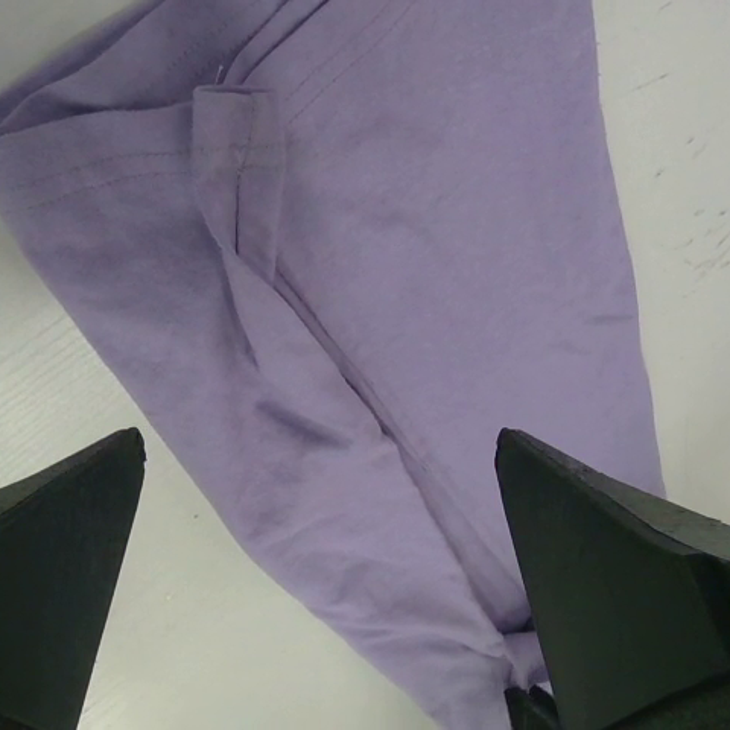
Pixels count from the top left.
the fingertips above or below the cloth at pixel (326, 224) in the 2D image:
below
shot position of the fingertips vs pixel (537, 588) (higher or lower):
higher
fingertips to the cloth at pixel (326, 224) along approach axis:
90mm
